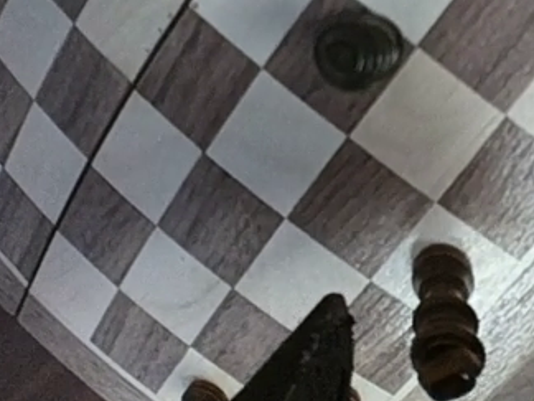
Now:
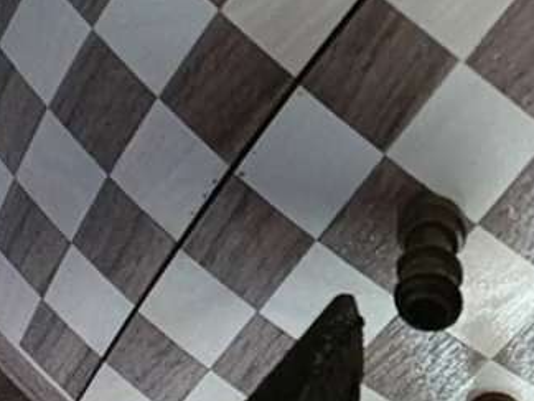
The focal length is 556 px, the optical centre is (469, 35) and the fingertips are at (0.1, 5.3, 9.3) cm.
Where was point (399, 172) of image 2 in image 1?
out of view
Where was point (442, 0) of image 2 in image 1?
out of view
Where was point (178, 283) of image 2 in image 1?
[131, 127]
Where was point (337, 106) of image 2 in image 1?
out of view
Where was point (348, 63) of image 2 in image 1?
out of view
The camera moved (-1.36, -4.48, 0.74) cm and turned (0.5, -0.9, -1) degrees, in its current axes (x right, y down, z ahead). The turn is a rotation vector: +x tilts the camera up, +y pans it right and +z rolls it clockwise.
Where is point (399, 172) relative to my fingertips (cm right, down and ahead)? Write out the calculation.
In image 1: out of view, so can't triangulate
Depth: about 13.7 cm
Right of the camera = (x - centre x) * depth / focal length = (399 - 469) * 13.7 / 556 = -1.7 cm
Down from the camera = (y - centre y) * depth / focal length = (172 - 35) * 13.7 / 556 = 3.4 cm
From the fingertips = (right, down, depth) - fingertips = (-1.7, 3.4, 13.7) - (0.1, 5.3, 9.3) = (-1.8, -1.9, 4.4) cm
Would the fingertips close on that exact spot? no
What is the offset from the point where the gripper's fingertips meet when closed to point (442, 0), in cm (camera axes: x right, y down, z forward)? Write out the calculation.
In image 1: out of view, so can't triangulate
Depth: about 13.7 cm
Right of the camera = (x - centre x) * depth / focal length = (442 - 469) * 13.7 / 556 = -0.7 cm
Down from the camera = (y - centre y) * depth / focal length = (0 - 35) * 13.7 / 556 = -0.9 cm
From the fingertips = (right, down, depth) - fingertips = (-0.7, -0.9, 13.7) - (0.1, 5.3, 9.3) = (-0.8, -6.2, 4.4) cm
Would the fingertips close on that exact spot? no
